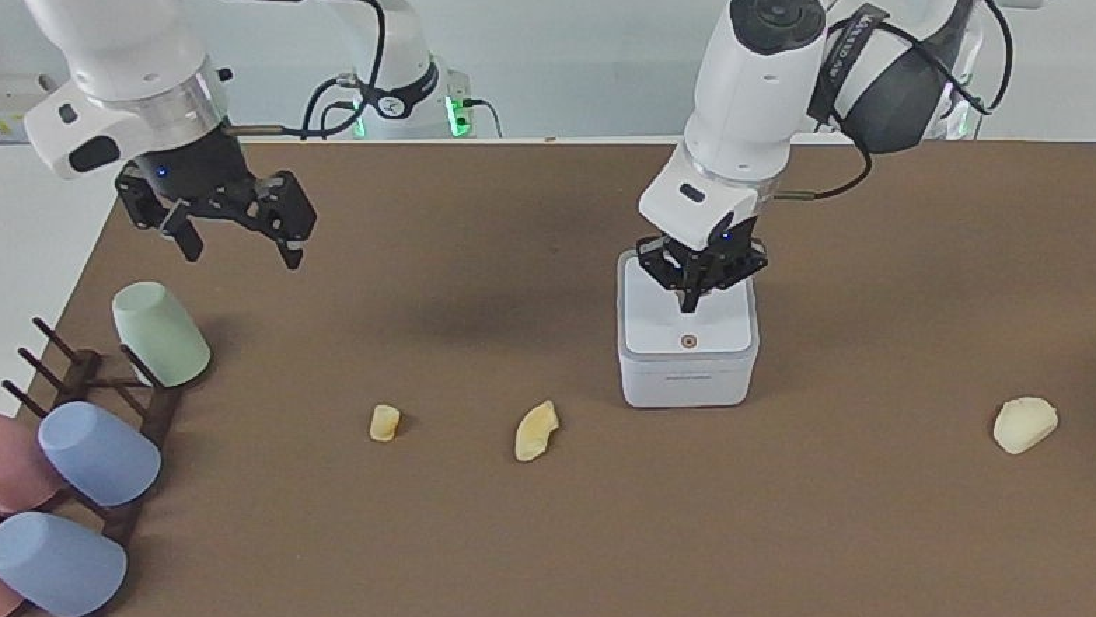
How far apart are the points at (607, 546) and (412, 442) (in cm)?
25.2
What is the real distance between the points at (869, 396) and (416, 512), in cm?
52.5
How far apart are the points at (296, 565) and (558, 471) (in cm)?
28.0
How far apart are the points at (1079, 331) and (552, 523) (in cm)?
67.8
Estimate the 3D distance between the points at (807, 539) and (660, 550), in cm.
15.5
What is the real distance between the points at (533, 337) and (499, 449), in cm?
15.3
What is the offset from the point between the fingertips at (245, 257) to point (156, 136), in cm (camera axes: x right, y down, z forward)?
2.1, -7.5, -17.3
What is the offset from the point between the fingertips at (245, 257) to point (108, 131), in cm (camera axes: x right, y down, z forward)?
0.1, -7.5, -19.4
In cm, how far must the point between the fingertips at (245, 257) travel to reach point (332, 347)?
26.5
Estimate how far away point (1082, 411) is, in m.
0.998
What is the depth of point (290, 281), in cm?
108.3
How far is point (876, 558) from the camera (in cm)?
89.5
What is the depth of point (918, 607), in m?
0.866
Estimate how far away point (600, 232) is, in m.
1.148
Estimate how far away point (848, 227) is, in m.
1.161
